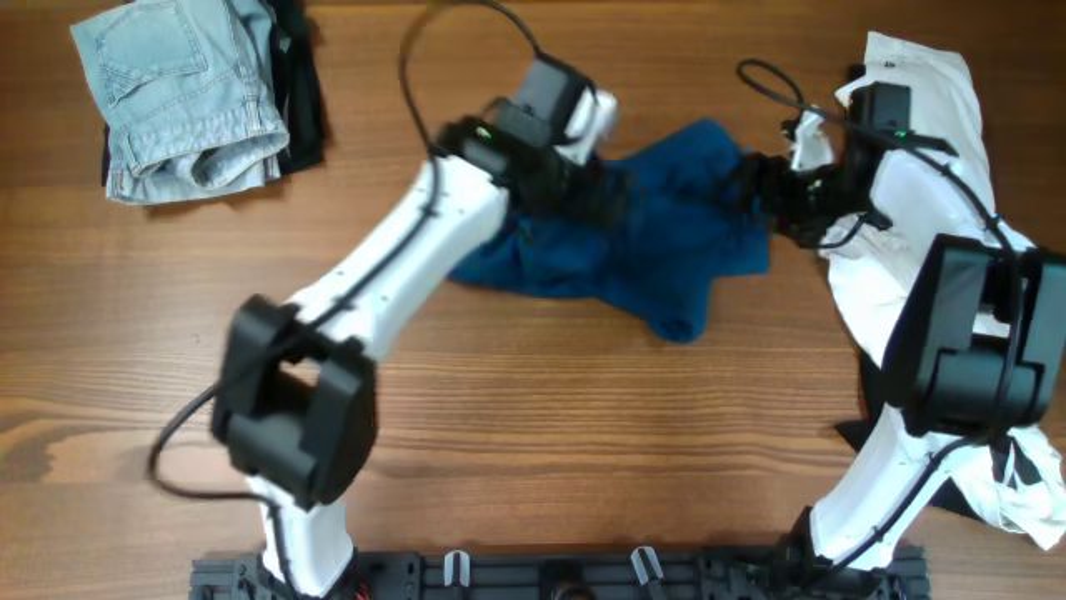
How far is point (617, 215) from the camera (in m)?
0.744
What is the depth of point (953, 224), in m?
0.543
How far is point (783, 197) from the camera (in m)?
0.833
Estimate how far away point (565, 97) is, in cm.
63.7
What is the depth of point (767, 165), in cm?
83.8
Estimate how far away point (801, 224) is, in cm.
84.9
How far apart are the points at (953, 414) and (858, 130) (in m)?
0.358
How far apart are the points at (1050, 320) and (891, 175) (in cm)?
20.0
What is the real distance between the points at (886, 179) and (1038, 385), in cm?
22.6
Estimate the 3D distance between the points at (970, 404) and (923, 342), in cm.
5.4
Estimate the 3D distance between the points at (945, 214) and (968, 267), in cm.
7.9
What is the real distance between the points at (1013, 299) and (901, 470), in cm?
14.8
